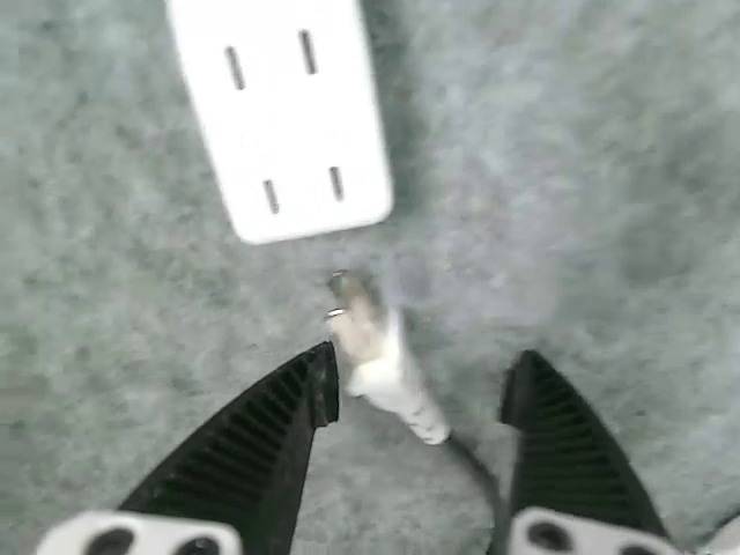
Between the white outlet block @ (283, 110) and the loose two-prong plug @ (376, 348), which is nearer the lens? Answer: the white outlet block
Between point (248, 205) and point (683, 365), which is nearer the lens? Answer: point (248, 205)
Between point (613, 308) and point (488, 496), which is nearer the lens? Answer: point (613, 308)
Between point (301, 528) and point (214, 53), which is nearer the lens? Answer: point (214, 53)
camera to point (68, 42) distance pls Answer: 10.6 centimeters
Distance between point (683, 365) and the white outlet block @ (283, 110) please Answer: 12.6 centimeters
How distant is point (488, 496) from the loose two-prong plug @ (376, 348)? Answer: 7.0 centimeters
